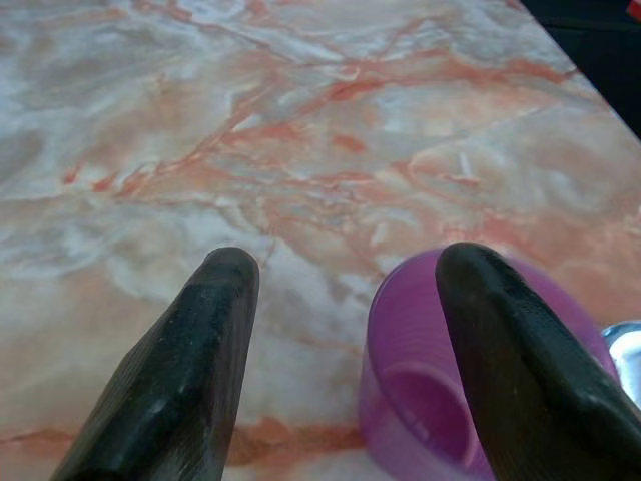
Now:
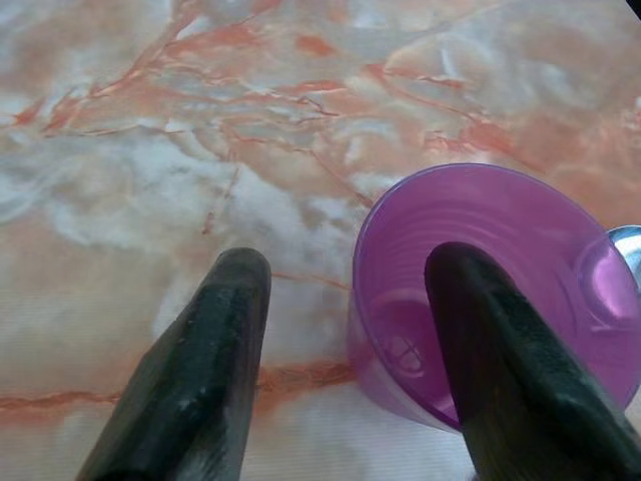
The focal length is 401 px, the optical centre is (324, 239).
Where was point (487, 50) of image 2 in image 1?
[500, 157]
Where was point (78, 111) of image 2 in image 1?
[145, 184]
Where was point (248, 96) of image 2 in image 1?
[289, 181]
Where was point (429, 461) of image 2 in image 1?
out of view
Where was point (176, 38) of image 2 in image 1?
[232, 130]
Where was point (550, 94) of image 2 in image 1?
[558, 198]
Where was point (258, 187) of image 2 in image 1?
[292, 260]
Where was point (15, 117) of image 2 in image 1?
[93, 185]
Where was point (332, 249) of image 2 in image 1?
[354, 320]
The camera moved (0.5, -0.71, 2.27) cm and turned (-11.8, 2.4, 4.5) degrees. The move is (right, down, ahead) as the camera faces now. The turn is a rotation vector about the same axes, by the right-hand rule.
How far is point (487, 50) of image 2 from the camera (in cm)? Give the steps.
In image 1: (500, 157)
Lens distortion: small
With the camera's turn undone = (500, 157) rotated by (11.8, -2.4, -4.5) degrees = (481, 54)
Shift in x = 481 - 487 = -6 px, too small to triangulate
Estimated depth ≈ 28.3 cm
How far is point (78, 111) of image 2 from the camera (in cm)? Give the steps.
In image 1: (145, 184)
Lens distortion: small
With the camera's turn undone = (145, 184) rotated by (11.8, -2.4, -4.5) degrees = (108, 110)
Shift in x = 108 - 78 = 30 px
Pixels from centre = 108 - 324 = -216 px
Depth = (focal length · move right - pixels from centre · move ahead) / shift = (401 · 0.5 - (-216) · 2.27) / 30 = (200.5 - (-490.32)) / 30 = 690.82 / 30 = 23.0 cm
